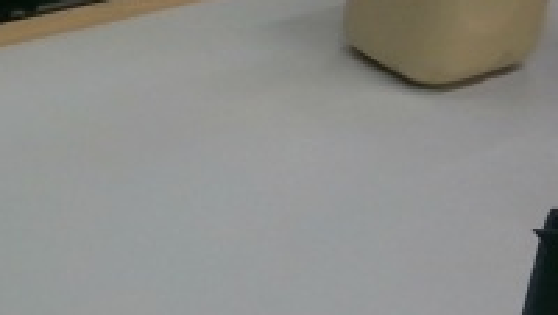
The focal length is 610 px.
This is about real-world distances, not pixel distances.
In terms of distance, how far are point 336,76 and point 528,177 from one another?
0.114 m

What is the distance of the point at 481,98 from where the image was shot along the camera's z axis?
32.9 cm

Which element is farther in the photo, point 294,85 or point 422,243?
point 294,85

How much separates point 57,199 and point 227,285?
0.085m

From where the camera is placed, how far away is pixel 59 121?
0.292 meters

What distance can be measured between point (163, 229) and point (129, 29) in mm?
208

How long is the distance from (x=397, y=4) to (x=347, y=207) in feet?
0.414

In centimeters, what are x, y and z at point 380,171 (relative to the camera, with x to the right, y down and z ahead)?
(4.2, 0.6, 26.9)

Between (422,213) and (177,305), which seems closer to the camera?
(177,305)

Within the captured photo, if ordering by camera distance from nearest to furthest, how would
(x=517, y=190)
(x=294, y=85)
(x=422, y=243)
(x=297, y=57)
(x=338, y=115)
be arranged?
(x=422, y=243), (x=517, y=190), (x=338, y=115), (x=294, y=85), (x=297, y=57)

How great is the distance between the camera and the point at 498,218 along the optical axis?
247 millimetres

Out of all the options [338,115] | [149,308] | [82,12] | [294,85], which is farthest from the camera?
[82,12]

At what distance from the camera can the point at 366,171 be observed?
0.268m

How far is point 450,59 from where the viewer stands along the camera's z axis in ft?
1.053

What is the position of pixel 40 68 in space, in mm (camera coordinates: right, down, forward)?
(-140, -53, 342)

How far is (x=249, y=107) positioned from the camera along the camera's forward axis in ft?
1.025

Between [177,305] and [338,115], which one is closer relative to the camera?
[177,305]

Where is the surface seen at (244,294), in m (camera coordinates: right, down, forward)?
(-0.012, 0.046, 0.203)

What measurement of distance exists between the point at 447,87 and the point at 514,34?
0.130 ft

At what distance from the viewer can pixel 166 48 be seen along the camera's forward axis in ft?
1.212

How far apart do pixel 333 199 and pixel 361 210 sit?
0.012 m

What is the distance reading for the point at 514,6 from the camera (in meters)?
0.323

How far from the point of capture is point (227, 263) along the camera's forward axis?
21.5cm
